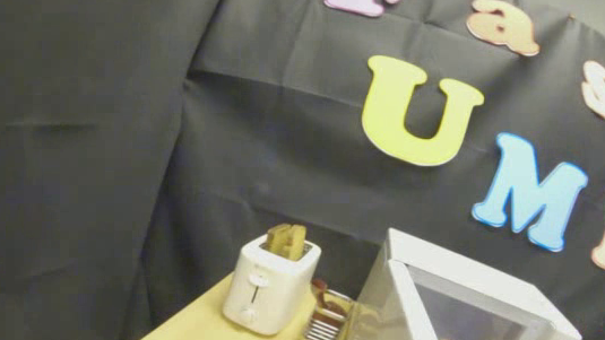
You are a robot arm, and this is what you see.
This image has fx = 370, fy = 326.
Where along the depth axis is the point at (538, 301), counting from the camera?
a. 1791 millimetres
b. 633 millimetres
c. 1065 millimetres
b. 633 millimetres

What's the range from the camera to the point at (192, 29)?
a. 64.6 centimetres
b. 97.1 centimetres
b. 97.1 centimetres

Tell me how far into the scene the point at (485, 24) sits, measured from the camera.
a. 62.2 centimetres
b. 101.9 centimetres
b. 101.9 centimetres

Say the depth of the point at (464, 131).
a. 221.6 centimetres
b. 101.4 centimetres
b. 101.4 centimetres

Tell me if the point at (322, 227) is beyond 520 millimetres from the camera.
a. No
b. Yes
b. Yes

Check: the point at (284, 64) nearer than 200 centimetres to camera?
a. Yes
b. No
a. Yes

